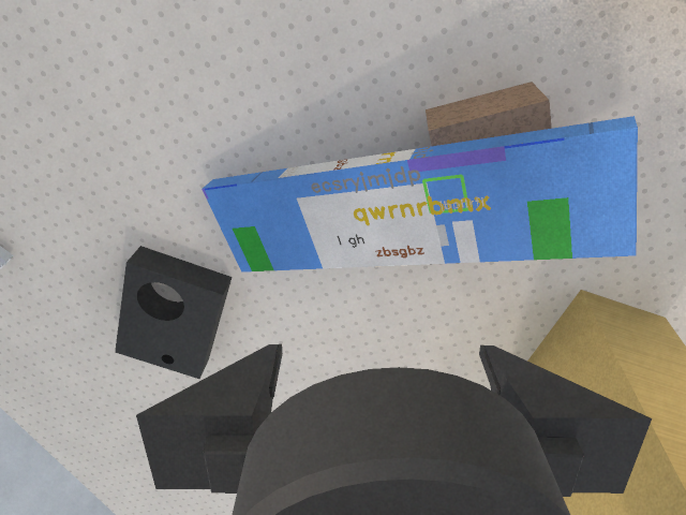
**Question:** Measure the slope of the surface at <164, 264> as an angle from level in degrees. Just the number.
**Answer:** 90

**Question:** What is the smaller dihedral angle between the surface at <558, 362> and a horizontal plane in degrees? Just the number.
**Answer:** 90

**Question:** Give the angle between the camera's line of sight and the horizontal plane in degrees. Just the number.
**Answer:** 57

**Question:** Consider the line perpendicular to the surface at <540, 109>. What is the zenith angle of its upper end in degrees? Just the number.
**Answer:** 0

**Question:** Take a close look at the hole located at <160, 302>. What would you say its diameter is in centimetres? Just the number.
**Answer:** 2.8

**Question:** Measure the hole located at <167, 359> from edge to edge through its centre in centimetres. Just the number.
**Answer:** 0.8

